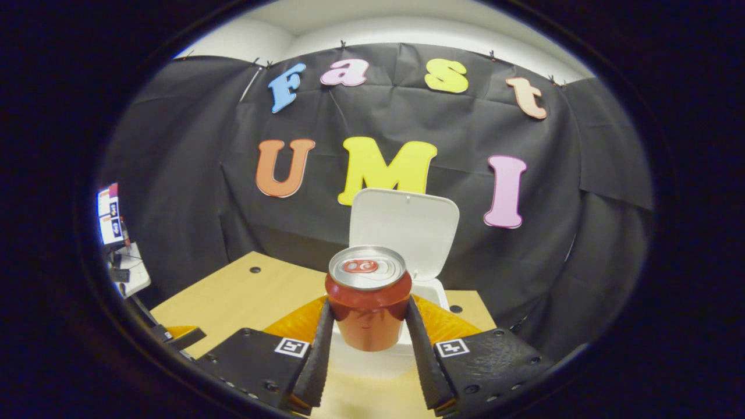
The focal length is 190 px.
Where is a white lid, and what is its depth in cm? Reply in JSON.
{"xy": [404, 222], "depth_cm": 33.0}
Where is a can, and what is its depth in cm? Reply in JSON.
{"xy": [368, 278], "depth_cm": 10.7}
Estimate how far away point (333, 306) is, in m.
0.111
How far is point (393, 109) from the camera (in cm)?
61.5
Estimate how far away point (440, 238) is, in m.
0.325
